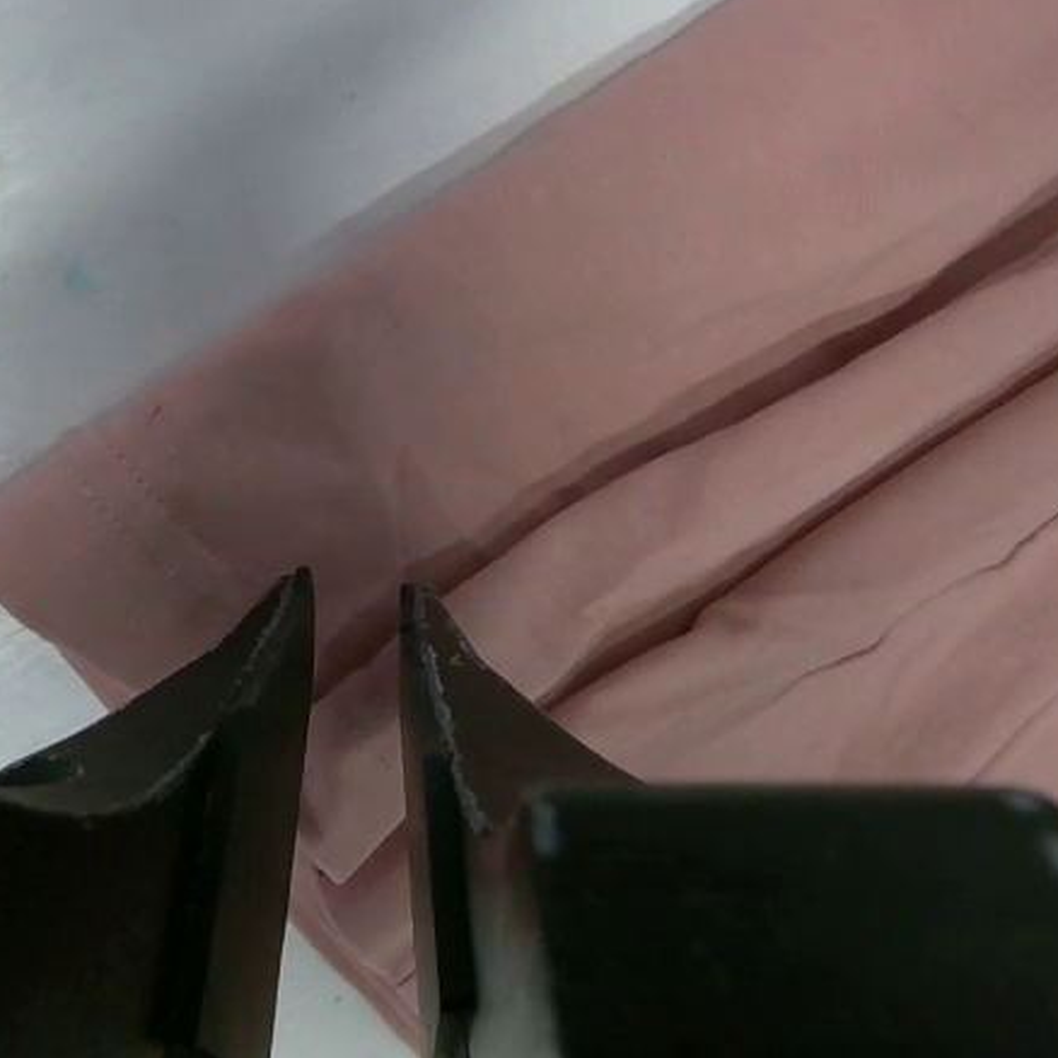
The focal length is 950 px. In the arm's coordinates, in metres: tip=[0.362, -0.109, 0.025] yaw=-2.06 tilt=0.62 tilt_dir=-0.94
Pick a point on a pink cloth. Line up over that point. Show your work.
Pink cloth: pixel (752, 399)
Spot straight below the gripper: (332, 563)
Error right in the image ≈ 0.086 m
Error up in the image ≈ 0.022 m
Image right, in the arm's axes = (cos(yaw), sin(yaw)) = (cos(-2.06), sin(-2.06)) = (-0.470, -0.883)
Image up, in the arm's axes = (-sin(yaw), cos(yaw)) = (0.883, -0.470)
Move = error right × image right + error up × image up = 0.086 × (-0.470, -0.883) + 0.022 × (0.883, -0.470) = (-0.021, -0.086) m
New position = tip + move = (0.362, -0.109) + (-0.021, -0.086) = (0.341, -0.195) m
Distance to move = √((-0.021)² + (-0.086)²) = 0.089 m
Lined up to begin with (within 0.02 m)? 0.089 ≥ 0.02, so no
